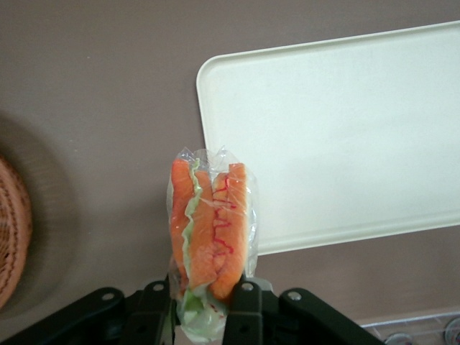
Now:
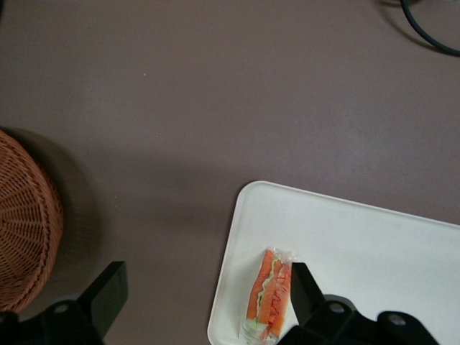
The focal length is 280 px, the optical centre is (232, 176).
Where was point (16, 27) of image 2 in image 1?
out of view
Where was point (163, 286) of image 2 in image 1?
[158, 216]
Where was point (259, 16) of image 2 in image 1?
out of view
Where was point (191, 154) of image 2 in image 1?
[131, 63]
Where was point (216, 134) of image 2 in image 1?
[149, 31]
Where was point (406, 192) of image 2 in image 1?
[363, 16]
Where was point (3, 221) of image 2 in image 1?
out of view
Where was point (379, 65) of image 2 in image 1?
out of view
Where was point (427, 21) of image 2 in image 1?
out of view
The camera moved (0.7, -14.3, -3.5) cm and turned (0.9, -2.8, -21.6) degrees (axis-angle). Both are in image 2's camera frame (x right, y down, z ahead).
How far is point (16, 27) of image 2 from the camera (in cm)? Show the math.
Same point in image 1: out of view, so can't triangulate
Depth by eye ~ 40.1 cm
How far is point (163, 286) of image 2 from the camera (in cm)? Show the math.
Same point in image 1: (158, 216)
Lens distortion: small
Without the rotation = (158, 216) rotated by (-0.9, 2.8, 21.6) degrees = (162, 193)
Disparity in y = 193 - 286 = -93 px
Pixels from centre = 193 - 176 = 17 px
Depth = (focal length * move down - pixels from centre * move ahead) / disparity = (280 * (-14.3) - 17 * (-3.5)) / (-93) = (-4004 - (-59.5)) / (-93) = -3944.5 / (-93) = 42.4 cm
